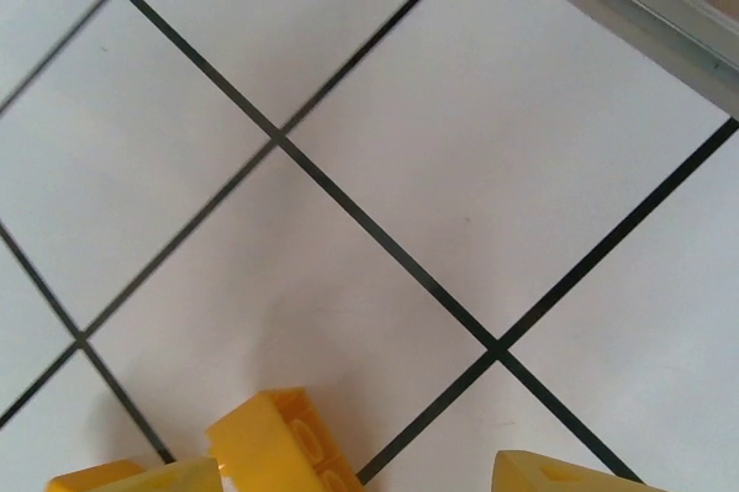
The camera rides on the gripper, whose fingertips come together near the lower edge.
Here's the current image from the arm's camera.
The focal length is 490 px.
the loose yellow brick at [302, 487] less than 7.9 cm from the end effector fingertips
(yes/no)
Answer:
Yes
